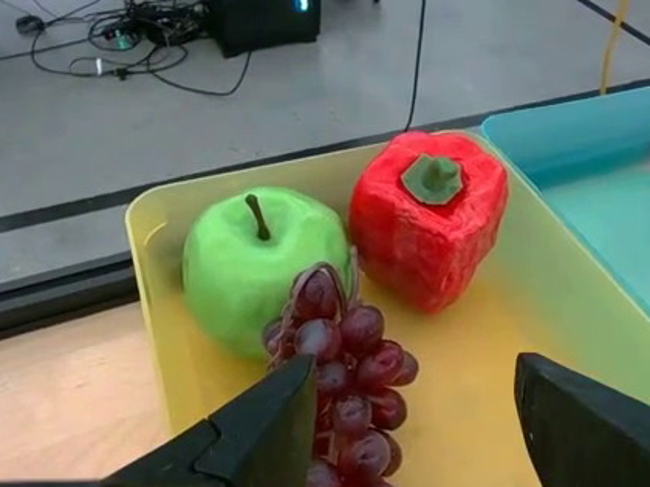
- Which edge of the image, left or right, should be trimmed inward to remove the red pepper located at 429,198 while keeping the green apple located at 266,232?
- Right
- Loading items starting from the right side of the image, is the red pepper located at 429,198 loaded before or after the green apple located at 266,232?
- Before
